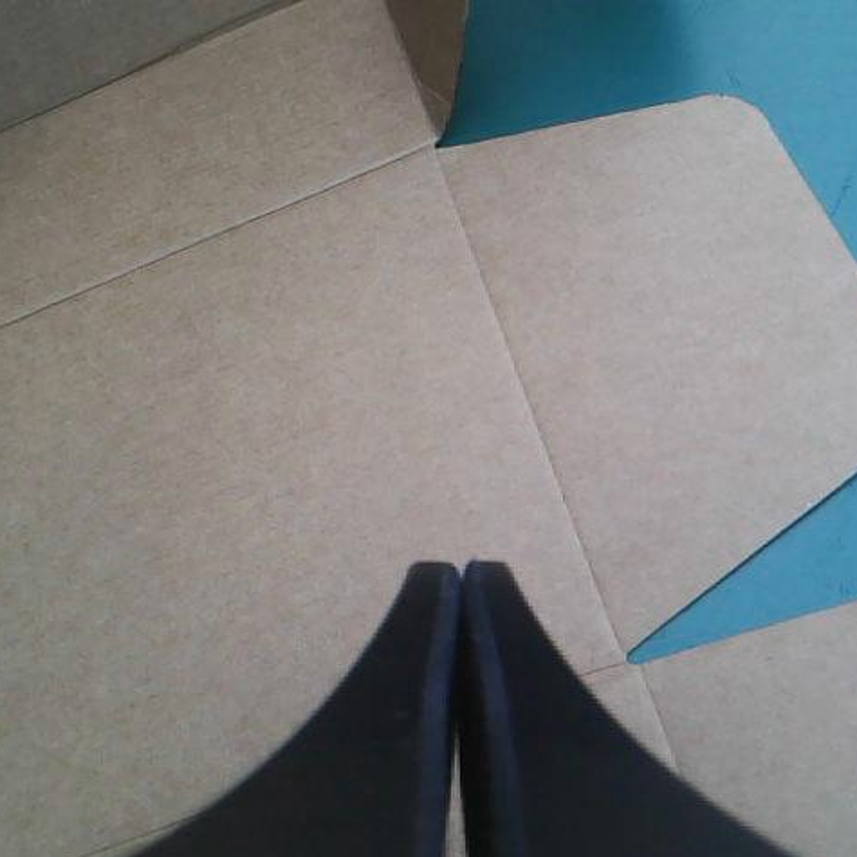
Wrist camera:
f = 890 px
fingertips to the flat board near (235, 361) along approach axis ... 0.18m
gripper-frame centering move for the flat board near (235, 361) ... left by 0.07m / down by 0.02m
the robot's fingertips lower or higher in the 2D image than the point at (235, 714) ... higher
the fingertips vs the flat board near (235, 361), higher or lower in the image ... lower
